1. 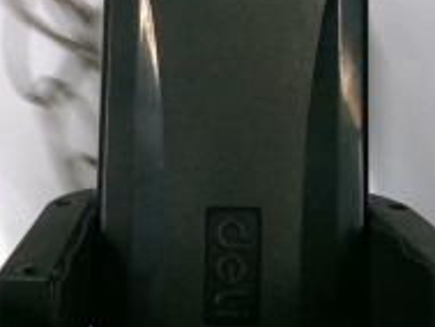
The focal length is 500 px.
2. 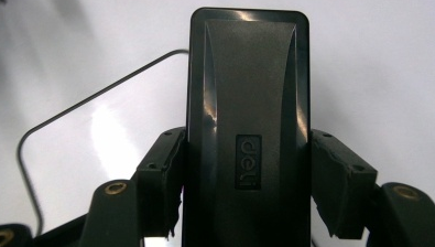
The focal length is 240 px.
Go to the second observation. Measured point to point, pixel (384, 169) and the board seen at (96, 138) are 8.4 inches apart.
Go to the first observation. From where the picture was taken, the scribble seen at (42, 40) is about 4.6 inches away.
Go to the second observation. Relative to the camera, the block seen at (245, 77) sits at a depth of 3.2 inches.
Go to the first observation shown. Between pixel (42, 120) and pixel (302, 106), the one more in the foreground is pixel (302, 106).
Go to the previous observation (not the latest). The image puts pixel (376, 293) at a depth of 3.1 inches.
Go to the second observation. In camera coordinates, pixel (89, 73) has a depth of 8.0 inches.
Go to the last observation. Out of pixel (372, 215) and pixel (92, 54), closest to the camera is pixel (372, 215).
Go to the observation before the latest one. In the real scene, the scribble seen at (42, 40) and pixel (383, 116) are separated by 3.3 inches, point to point.
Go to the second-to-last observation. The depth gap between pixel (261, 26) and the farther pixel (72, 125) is 1.3 inches.
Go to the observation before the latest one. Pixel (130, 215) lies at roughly 3.1 inches from the camera.
